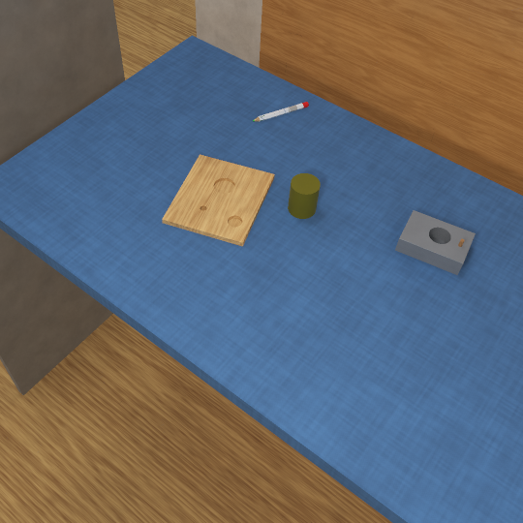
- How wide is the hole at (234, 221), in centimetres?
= 2
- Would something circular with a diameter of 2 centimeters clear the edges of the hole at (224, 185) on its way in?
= Yes
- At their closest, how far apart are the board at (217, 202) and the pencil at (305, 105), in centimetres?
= 10
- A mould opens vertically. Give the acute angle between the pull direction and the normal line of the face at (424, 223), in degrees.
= 0
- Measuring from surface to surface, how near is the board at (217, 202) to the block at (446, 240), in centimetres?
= 19
